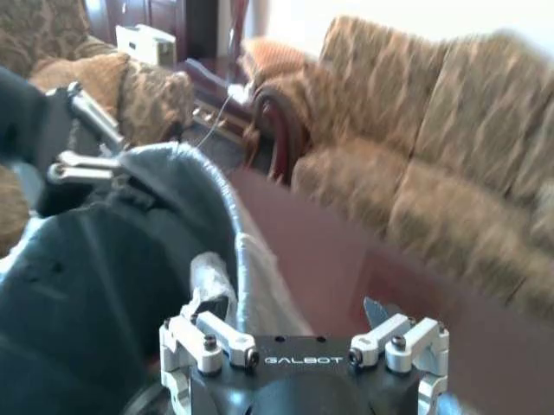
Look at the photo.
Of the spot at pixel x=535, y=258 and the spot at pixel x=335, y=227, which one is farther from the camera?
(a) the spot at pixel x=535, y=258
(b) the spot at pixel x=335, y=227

a

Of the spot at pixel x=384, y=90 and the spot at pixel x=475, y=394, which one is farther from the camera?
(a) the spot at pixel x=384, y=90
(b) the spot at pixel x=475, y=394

a

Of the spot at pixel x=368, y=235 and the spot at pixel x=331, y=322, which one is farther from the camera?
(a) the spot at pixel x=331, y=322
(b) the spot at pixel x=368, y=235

b

